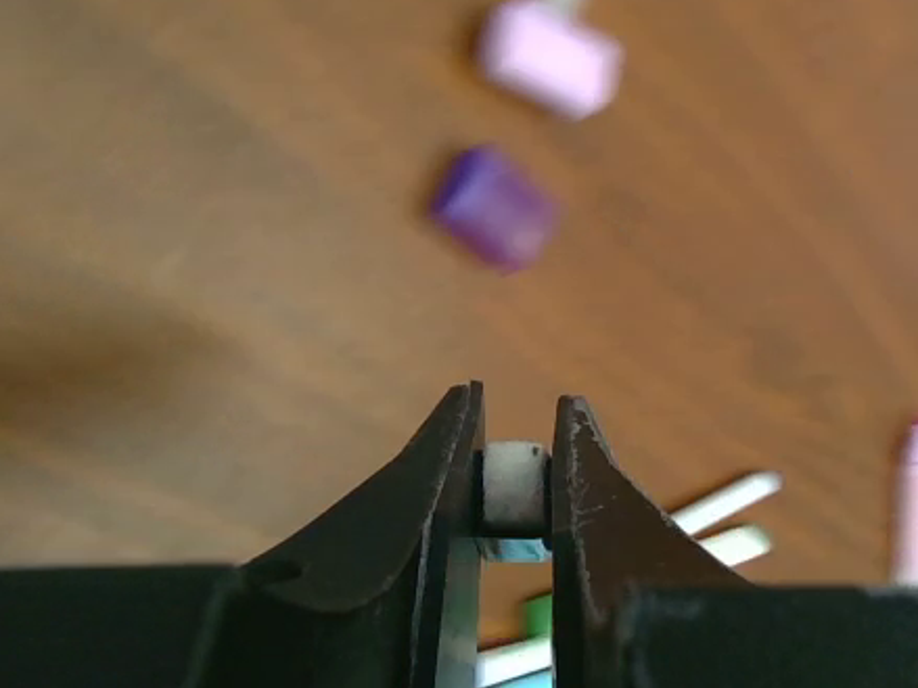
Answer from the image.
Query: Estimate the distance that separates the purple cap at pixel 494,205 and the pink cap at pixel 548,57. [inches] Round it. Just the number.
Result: 2
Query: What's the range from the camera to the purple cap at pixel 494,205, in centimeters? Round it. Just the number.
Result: 23
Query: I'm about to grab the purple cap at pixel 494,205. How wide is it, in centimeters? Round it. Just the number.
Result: 4
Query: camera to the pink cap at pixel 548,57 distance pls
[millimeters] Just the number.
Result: 238
